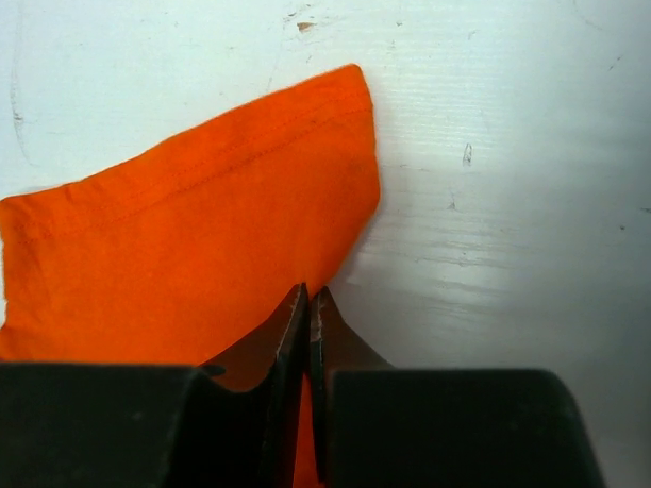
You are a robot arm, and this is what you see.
(1) I'd like to know which is nearer the camera: the point at (x=581, y=10) or the point at (x=576, y=449).
Solution: The point at (x=576, y=449).
(2) Estimate the distance between the camera and the point at (x=440, y=285). I need it in inches.
Solution: About 5.9 inches.
(3) Would you say the point at (x=445, y=72) lies more than 10 inches from where the camera is?
Solution: No.
